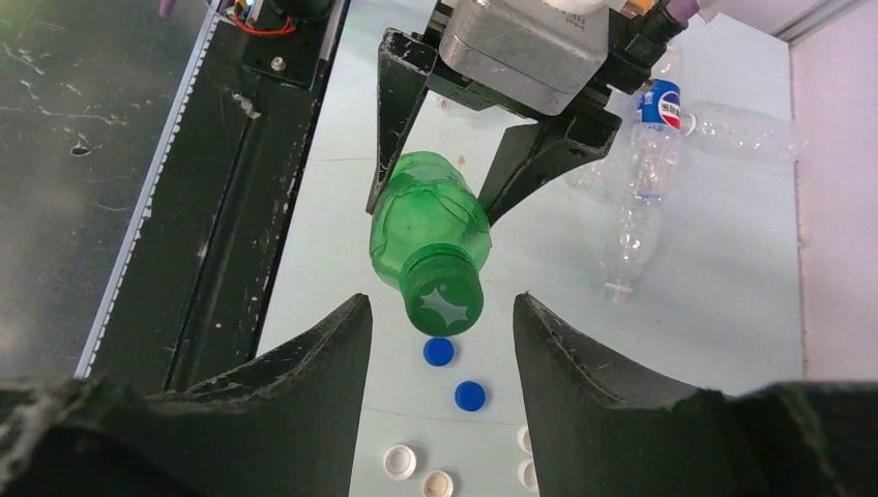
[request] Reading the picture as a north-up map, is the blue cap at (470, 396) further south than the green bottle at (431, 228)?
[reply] Yes
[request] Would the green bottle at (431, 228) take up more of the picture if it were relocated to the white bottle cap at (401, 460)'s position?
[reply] No
